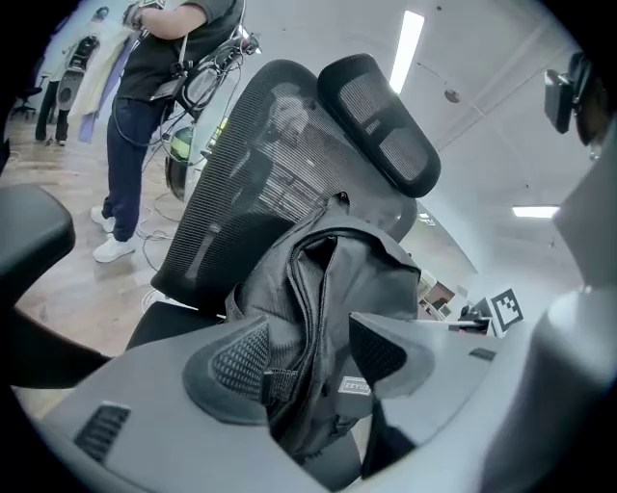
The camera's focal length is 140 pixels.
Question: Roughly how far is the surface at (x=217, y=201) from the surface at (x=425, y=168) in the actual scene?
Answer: roughly 0.456 m

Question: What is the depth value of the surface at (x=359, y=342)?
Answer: roughly 0.091 m

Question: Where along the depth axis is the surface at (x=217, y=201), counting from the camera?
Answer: roughly 0.183 m

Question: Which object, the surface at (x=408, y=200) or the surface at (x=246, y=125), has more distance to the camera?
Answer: the surface at (x=408, y=200)

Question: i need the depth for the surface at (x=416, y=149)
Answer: roughly 0.275 m

